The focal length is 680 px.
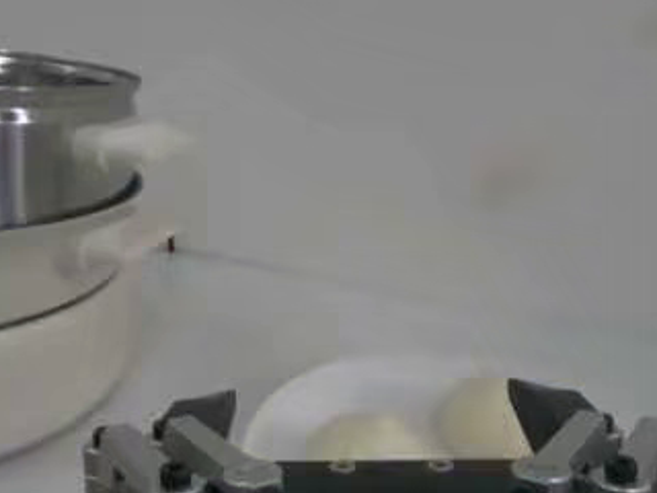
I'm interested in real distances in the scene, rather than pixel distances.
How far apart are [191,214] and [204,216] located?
0.015 meters

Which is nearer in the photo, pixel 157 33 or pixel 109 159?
pixel 109 159

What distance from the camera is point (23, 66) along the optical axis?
560 millimetres

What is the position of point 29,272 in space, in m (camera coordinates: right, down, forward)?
(-0.167, 0.014, 0.381)

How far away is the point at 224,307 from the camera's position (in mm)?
664

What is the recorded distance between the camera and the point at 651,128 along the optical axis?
2.146ft

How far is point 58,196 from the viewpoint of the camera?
38.6 cm

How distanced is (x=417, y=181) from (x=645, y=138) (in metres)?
0.229

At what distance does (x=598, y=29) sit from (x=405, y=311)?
333mm

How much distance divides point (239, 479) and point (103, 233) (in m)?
0.287

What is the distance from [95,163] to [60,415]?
0.543ft

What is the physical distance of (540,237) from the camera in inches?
27.72

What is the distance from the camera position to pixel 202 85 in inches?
28.77

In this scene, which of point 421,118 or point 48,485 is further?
point 421,118

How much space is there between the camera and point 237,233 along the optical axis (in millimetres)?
769

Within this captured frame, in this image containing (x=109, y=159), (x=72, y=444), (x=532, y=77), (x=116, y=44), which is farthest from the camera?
(x=116, y=44)

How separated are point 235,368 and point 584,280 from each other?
0.385 meters

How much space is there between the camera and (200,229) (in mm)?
776

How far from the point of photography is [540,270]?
71.4 cm

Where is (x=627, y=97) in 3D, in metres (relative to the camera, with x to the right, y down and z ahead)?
(0.292, -0.145, 0.651)

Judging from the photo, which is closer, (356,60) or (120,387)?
(120,387)

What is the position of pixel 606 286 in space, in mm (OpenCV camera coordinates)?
(293, 42, 705)

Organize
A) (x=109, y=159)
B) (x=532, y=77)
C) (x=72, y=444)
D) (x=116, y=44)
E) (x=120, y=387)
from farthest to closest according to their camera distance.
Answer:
(x=116, y=44) → (x=532, y=77) → (x=120, y=387) → (x=72, y=444) → (x=109, y=159)
